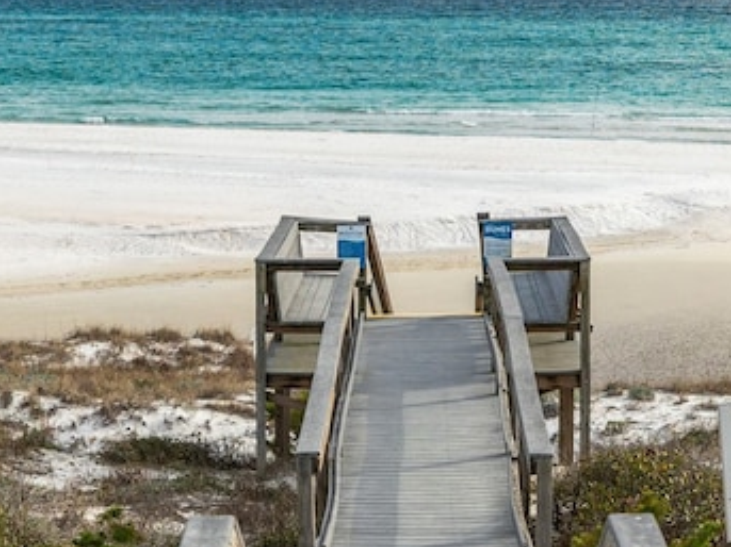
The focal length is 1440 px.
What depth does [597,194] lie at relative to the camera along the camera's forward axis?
29258 mm

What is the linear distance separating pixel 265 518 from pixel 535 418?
3.43 metres

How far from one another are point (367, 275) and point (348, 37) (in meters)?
57.5

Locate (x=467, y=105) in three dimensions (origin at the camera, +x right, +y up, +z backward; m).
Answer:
(3.43, 5.65, -48.17)

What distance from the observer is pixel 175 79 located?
5560 cm

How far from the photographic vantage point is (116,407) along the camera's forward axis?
14.8 metres

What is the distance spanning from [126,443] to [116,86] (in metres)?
41.6

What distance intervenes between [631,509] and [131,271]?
16.2 m

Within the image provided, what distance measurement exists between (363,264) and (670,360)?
566cm

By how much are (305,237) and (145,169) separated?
28.9 ft

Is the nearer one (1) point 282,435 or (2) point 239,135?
(1) point 282,435

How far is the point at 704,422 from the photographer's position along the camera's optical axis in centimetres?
1386

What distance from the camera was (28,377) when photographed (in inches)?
658

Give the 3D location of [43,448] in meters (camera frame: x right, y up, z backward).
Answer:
(-2.93, -1.59, -13.42)

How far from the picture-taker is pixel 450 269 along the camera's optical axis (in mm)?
23531

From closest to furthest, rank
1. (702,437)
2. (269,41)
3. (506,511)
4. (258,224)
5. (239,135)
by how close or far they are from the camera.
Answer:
(506,511)
(702,437)
(258,224)
(239,135)
(269,41)

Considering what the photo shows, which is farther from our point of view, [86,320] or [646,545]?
[86,320]

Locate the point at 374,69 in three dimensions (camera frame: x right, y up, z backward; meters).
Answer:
(0.34, 8.27, -58.10)

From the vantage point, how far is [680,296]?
70.6 feet

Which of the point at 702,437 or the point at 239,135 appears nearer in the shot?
the point at 702,437

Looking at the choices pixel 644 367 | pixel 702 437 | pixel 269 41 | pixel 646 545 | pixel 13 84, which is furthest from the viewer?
pixel 269 41

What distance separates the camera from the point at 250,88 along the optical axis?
52.6 metres

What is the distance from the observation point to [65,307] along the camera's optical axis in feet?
71.3
